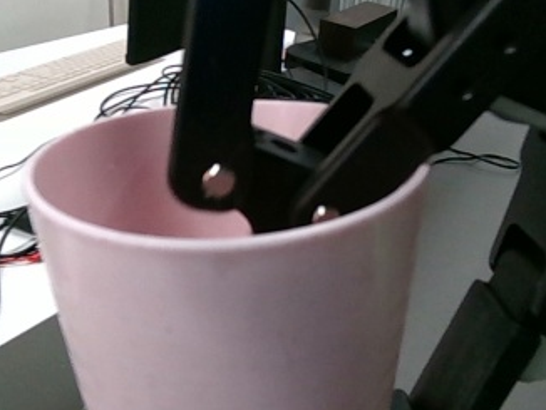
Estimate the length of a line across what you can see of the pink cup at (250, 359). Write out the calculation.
Actual span ≈ 5.5 cm
Endpoints: (63, 328), (393, 383)
Span in pixels = √((393 - 63)² + (383 - 328)²) = 335 px
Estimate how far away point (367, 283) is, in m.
0.09
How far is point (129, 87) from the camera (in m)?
1.19
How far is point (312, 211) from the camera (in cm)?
10.8
